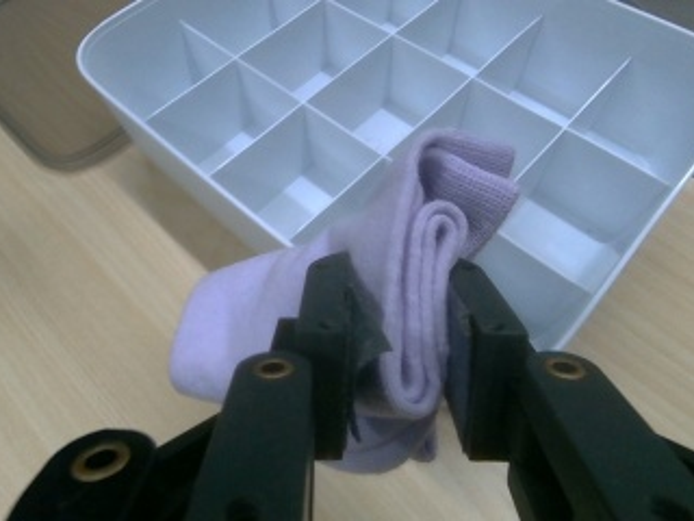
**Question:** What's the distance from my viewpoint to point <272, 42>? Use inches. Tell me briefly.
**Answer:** The z-distance from the camera to point <272, 42> is 12.2 inches.

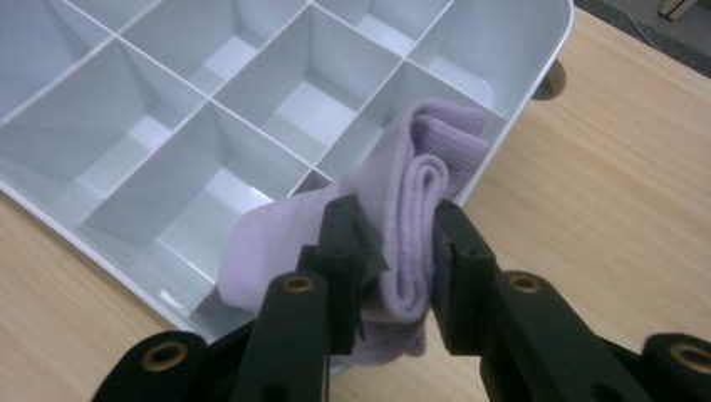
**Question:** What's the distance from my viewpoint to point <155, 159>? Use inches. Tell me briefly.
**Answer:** The z-distance from the camera to point <155, 159> is 6.5 inches.

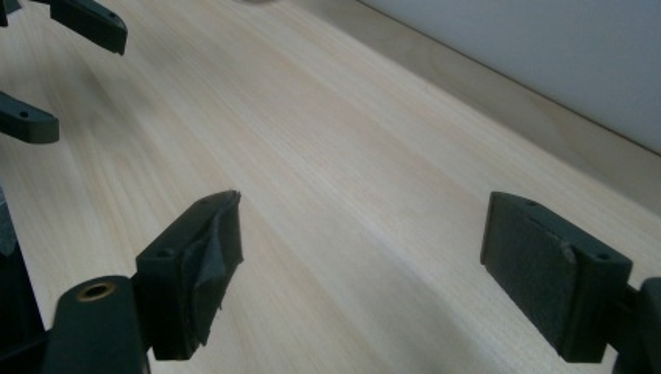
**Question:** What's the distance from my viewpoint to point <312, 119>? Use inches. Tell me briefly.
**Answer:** The z-distance from the camera to point <312, 119> is 7.9 inches.

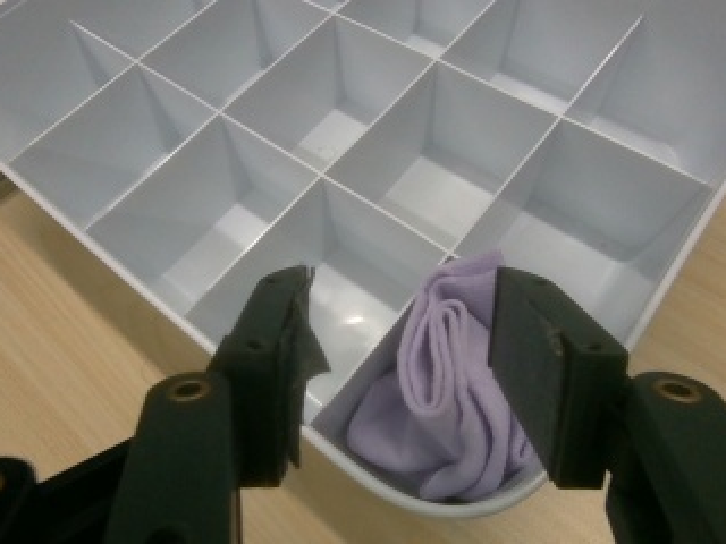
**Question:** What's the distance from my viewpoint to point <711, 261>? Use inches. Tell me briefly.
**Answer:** The z-distance from the camera to point <711, 261> is 9.0 inches.

